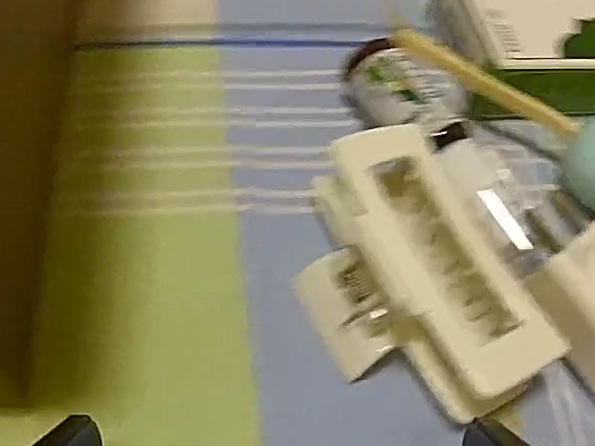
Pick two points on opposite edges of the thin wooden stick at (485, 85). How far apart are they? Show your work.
Physical size ≈ 7.1 cm
Edges: (394, 32), (573, 136)
Size in pixels = √((573 − 394)² + (136 − 32)²) = 207 px
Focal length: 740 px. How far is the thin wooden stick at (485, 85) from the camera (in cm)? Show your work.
Depth = focal length × physical size ÷ size in pixels = 740 × 7.1 ÷ 207 = 25.4 cm
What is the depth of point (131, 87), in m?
0.249
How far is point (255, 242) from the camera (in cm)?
22.2
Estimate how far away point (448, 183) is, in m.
0.210
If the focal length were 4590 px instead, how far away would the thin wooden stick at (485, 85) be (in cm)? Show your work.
Depth = focal length × physical size ÷ size in pixels = 4590 × 7.1 ÷ 207 = 157.4 cm
